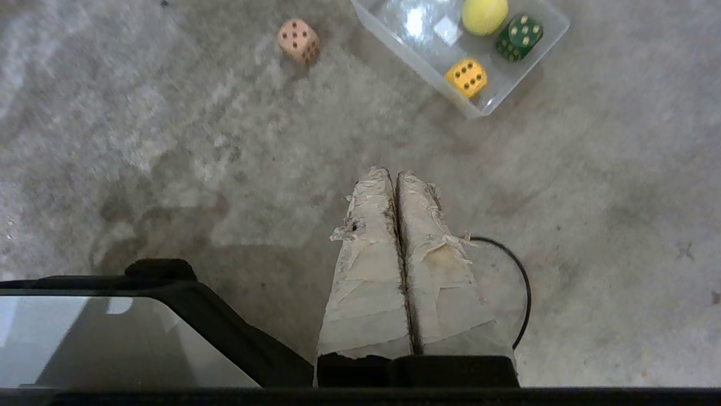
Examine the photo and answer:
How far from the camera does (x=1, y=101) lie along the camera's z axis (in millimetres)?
619

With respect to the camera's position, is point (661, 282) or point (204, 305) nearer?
point (204, 305)

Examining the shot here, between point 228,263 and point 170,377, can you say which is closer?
point 170,377

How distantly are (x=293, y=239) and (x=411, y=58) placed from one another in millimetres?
337

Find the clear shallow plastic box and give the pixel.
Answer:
(405, 47)

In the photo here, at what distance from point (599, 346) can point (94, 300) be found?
684 mm

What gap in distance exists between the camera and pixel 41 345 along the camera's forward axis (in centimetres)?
35.2

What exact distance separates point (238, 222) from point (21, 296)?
28.4cm

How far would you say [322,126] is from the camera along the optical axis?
1.939 ft

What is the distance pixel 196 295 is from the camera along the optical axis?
15.17 inches

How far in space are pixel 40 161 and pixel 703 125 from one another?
1.089 meters

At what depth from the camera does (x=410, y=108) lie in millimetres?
584

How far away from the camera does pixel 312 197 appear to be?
591 millimetres

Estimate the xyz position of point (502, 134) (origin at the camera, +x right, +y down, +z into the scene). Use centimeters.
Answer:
(22.2, -11.3, 57.5)

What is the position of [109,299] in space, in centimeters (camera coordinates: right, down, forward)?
(-24.3, 9.0, 34.5)

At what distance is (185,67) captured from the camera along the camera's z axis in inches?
23.74

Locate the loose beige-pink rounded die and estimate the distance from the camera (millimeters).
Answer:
(298, 39), 544 millimeters

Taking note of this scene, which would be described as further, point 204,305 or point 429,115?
point 429,115

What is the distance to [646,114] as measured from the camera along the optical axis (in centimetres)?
56.6
